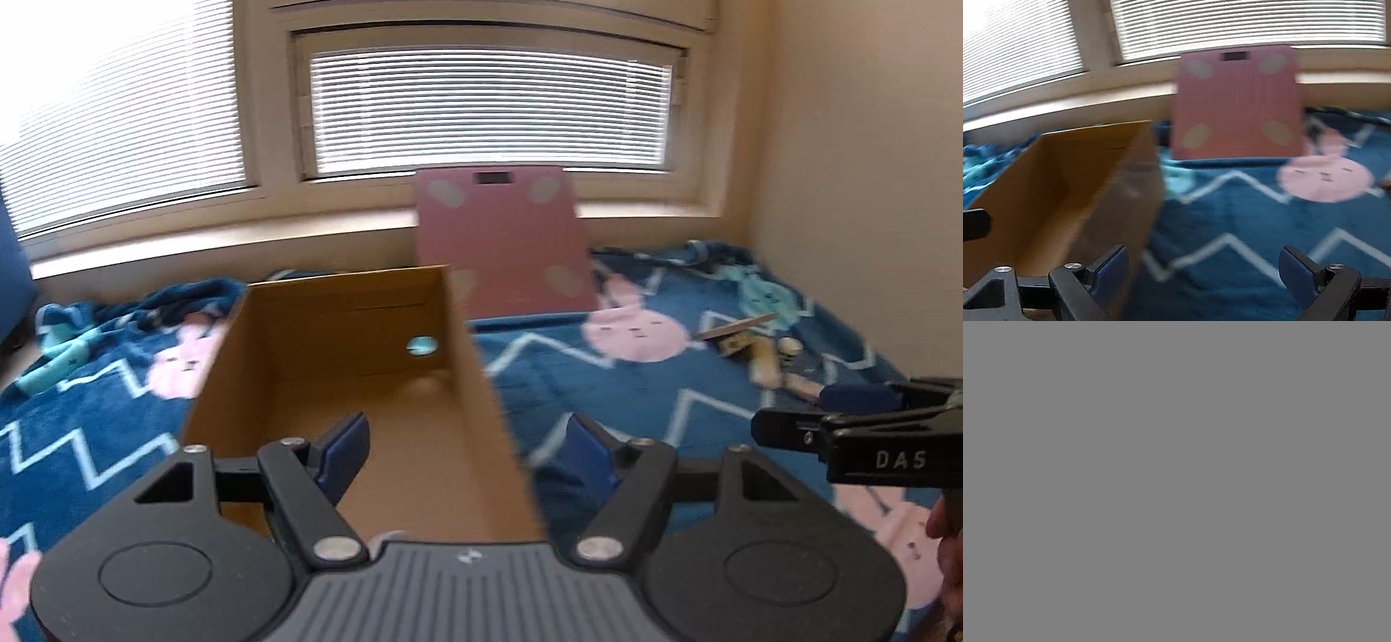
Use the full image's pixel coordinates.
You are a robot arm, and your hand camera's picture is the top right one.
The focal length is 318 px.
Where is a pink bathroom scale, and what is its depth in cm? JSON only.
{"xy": [1239, 102], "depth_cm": 61.4}
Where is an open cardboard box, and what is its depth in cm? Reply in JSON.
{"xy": [1055, 200], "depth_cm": 53.4}
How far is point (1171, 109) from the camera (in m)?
0.694
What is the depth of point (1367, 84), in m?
0.587
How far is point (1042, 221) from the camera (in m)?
0.494
